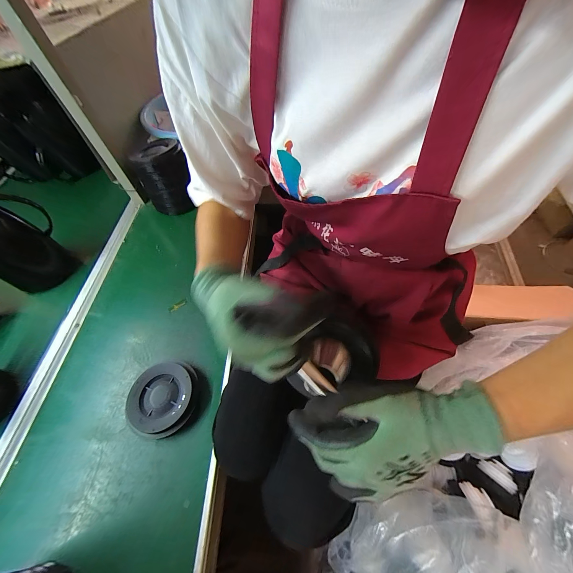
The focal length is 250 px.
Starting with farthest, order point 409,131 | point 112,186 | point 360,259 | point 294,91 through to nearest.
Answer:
1. point 112,186
2. point 360,259
3. point 294,91
4. point 409,131

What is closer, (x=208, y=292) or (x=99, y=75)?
(x=208, y=292)

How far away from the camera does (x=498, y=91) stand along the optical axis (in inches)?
5.67

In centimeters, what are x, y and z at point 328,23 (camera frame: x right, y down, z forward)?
(2.7, -17.4, 16.3)

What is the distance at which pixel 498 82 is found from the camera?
0.141m

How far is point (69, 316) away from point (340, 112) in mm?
645

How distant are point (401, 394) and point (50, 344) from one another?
0.649 m

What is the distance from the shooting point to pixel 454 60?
0.454ft

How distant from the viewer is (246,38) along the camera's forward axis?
0.630ft

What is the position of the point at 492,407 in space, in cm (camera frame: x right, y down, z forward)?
(15.9, 9.3, 19.0)

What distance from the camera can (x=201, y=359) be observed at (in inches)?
18.45

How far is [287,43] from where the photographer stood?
184 mm

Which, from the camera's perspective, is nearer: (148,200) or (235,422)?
(235,422)

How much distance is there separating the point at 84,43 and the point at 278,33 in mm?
696

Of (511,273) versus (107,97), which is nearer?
(107,97)

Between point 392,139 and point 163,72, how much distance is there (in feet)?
0.750

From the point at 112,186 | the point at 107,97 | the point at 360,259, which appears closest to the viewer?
the point at 360,259

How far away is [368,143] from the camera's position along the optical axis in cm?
19.5

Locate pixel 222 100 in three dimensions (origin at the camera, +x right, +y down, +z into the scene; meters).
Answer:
(-0.060, -0.173, 0.229)

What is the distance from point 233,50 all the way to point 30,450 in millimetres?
644

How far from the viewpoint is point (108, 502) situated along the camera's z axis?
369 millimetres

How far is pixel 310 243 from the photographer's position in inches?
17.04

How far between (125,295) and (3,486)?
356 millimetres
